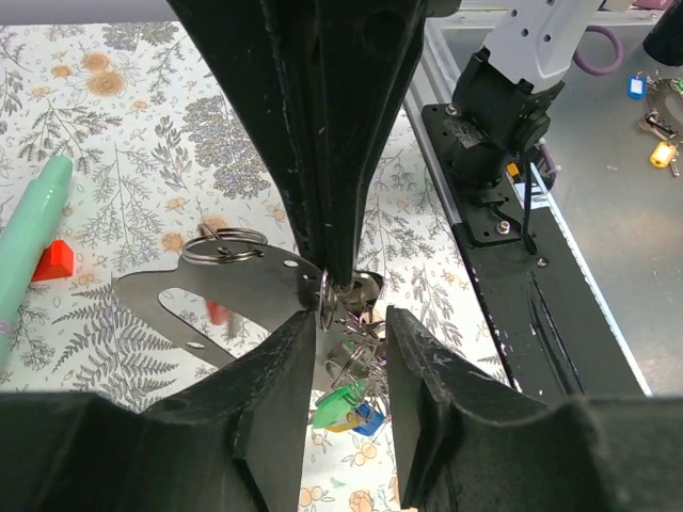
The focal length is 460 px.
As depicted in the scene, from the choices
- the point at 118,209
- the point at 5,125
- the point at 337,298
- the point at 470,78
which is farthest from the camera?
the point at 5,125

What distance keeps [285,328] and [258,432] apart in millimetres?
54

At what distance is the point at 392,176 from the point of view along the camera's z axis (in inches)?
20.22

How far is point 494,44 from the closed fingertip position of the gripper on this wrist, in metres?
0.330

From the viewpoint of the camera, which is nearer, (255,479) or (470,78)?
(255,479)

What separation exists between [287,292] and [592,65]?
0.695 m

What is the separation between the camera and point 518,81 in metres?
0.380

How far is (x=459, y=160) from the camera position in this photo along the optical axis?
0.490 meters

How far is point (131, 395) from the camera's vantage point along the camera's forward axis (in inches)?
14.66

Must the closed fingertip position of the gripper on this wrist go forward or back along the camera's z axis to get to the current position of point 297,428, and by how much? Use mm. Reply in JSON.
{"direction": "back", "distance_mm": 40}

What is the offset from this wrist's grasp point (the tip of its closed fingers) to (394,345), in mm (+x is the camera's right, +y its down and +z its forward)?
(11, 2, -36)

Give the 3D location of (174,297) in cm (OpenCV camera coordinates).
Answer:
(-15.0, 3.7, 41.7)

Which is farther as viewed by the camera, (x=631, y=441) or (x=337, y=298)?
(x=337, y=298)

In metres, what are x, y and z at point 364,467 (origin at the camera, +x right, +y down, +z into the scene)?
(0.018, 0.169, 0.363)

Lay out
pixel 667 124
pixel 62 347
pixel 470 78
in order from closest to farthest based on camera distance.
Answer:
pixel 62 347
pixel 470 78
pixel 667 124

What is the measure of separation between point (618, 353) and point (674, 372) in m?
0.058

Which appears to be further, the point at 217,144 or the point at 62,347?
the point at 217,144

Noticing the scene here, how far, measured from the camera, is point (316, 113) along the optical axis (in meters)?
0.094

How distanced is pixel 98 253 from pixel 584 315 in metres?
0.472

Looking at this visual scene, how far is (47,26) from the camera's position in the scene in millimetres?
574

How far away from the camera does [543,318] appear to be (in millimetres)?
443

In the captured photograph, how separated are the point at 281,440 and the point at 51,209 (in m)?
0.421

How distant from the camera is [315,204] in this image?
114 millimetres

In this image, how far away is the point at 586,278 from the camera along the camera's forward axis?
46.9 centimetres

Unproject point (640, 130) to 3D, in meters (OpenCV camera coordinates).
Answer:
(0.399, -0.167, 0.597)

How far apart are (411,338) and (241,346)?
1.036 feet

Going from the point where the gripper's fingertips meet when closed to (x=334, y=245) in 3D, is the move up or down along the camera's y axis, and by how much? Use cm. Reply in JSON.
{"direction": "up", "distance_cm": 2.3}
